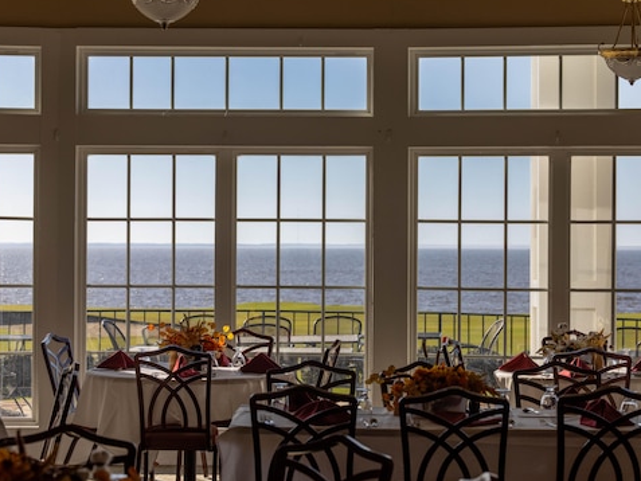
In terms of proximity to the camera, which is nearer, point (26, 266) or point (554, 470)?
point (554, 470)

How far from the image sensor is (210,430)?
288 inches

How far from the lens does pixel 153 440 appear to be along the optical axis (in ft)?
24.0

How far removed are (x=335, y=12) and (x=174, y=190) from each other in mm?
1922

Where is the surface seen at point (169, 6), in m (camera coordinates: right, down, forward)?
(-0.86, -1.35, 6.60)

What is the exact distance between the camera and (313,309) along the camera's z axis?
30.4ft

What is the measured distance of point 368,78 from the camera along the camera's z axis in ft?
30.5

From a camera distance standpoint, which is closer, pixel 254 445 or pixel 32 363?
pixel 254 445

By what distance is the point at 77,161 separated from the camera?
920 cm

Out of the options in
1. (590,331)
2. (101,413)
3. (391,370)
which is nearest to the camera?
(391,370)

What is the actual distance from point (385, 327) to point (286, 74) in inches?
86.0

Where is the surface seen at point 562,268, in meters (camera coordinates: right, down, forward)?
(1.92, 0.22, 9.17)

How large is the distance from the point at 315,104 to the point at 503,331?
2.38 m

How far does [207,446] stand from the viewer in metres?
7.31

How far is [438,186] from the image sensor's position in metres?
9.28

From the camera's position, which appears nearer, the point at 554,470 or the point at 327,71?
the point at 554,470

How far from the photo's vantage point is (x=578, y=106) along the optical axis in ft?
30.2

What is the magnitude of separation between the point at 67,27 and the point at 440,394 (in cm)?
537

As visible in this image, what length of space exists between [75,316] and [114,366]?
1354 millimetres

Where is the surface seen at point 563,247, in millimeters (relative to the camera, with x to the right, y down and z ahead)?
(1937, 59, 9178)

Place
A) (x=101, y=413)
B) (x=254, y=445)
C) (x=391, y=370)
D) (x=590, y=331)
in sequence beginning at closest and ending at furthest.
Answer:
(x=254, y=445), (x=391, y=370), (x=101, y=413), (x=590, y=331)

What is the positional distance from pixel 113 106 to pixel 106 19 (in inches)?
27.4

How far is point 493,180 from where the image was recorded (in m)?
9.28
